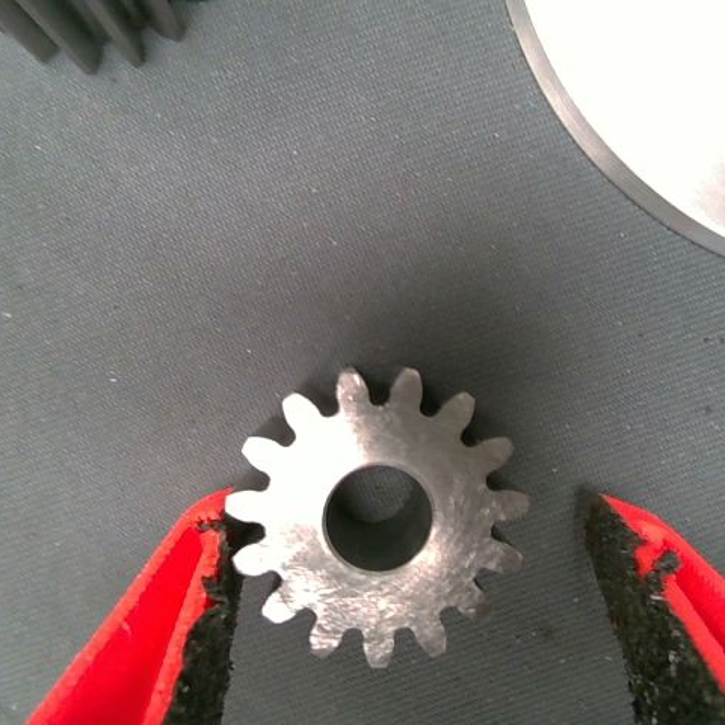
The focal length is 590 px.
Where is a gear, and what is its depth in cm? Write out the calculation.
Position in the image: (408, 595)
Edge pixels: (276, 622), (473, 409)
Apparent span = sqrt((473 - 276)**2 + (622 - 409)**2) = 290 px
Real span ~ 4.4 cm
Distance from the camera = focal length * real span / apparent span = 590 * 4.4 / 290 = 9.0 cm
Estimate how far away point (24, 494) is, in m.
0.100
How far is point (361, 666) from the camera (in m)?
0.100
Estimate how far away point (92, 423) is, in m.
0.100
